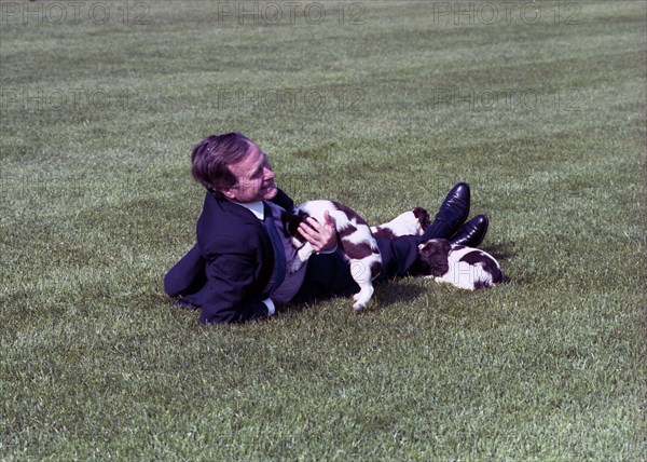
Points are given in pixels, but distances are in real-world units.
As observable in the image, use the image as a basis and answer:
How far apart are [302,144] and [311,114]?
1.75 m

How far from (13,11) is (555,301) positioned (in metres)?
20.0

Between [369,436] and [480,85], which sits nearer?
[369,436]

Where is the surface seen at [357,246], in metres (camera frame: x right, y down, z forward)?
(0.19, 0.09, 5.61)

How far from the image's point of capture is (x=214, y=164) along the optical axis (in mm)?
5254

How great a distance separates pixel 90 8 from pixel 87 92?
1151 centimetres

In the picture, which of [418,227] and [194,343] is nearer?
[194,343]

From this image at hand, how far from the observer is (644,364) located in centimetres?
473

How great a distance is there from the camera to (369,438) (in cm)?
404

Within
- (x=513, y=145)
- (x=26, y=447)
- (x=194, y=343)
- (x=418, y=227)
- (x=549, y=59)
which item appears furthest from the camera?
(x=549, y=59)

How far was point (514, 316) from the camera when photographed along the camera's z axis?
5363mm

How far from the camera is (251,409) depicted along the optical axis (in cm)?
429

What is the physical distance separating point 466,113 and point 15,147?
5272 millimetres

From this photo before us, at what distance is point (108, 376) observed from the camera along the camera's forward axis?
4.67 metres

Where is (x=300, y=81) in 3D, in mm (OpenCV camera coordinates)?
(-339, -2185, 14930)

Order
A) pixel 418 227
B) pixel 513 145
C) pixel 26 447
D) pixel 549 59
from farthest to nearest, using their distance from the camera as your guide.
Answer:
pixel 549 59 → pixel 513 145 → pixel 418 227 → pixel 26 447

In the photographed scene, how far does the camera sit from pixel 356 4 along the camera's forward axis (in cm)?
2544

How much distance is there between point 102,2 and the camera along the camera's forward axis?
2553cm

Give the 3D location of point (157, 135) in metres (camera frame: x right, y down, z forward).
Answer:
(-1.79, -1.03, 11.02)

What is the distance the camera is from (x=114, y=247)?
6887 mm

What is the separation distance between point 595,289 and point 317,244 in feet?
5.51

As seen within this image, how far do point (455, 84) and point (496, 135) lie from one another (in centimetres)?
382

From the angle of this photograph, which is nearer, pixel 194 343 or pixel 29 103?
pixel 194 343
